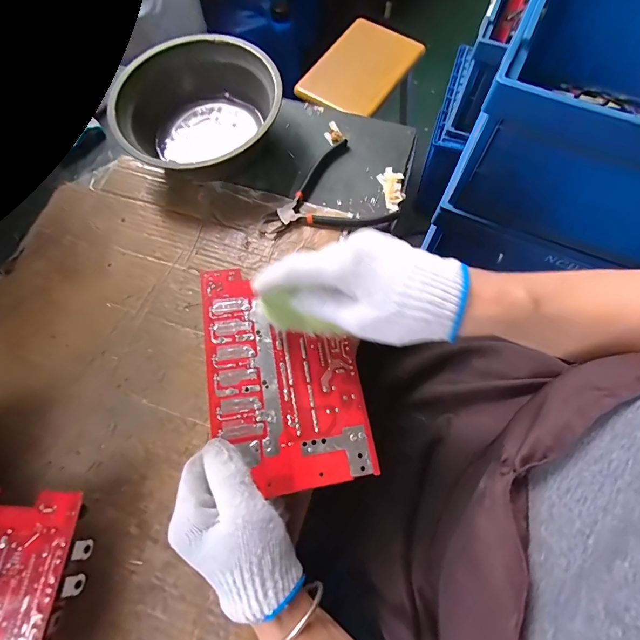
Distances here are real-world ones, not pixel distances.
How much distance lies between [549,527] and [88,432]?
1.234 ft

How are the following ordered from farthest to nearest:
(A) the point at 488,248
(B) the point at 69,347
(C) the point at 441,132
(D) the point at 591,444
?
1. (C) the point at 441,132
2. (A) the point at 488,248
3. (B) the point at 69,347
4. (D) the point at 591,444

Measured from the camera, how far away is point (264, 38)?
1.15m

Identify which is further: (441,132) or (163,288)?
(441,132)

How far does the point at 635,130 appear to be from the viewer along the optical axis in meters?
0.38

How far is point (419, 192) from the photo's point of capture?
1.20 metres

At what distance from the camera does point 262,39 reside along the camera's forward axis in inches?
45.45

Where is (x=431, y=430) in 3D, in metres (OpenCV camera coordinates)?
(0.138, 0.137, 0.438)

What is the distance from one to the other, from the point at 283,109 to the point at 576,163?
14.97 inches

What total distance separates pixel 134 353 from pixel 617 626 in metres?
0.39

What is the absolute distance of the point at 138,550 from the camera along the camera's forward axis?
1.012ft

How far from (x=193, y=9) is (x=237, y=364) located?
92.5 cm

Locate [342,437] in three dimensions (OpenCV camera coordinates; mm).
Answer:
(19, 97, 293)

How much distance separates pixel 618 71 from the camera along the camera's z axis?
0.62 m

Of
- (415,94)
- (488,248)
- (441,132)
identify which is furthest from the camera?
(415,94)

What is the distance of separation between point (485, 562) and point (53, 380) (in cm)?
40.4

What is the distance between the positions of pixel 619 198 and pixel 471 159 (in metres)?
0.19

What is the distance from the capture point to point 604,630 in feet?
0.48

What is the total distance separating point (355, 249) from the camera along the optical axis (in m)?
0.23

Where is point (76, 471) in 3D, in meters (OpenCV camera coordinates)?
(-0.224, 0.140, 0.326)

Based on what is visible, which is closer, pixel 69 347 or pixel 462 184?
pixel 69 347

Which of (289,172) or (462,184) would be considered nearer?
(289,172)

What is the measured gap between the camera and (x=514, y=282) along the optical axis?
245mm
